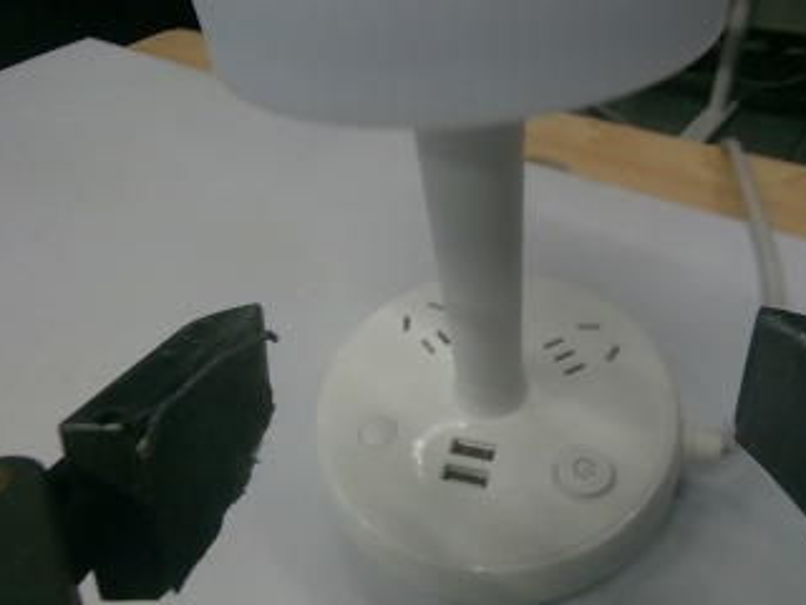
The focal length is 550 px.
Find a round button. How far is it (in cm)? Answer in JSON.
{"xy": [583, 465], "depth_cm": 15.6}
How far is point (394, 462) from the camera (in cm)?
16.4
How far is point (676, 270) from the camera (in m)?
0.251
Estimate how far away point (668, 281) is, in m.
0.247
